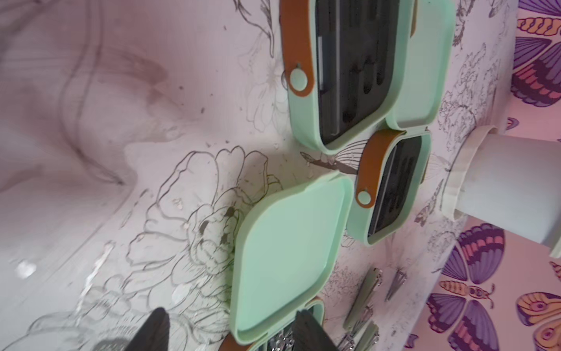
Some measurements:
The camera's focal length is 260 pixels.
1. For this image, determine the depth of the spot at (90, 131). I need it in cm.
9.3
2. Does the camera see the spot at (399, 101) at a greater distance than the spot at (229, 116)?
yes
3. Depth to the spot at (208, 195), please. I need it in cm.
14.5
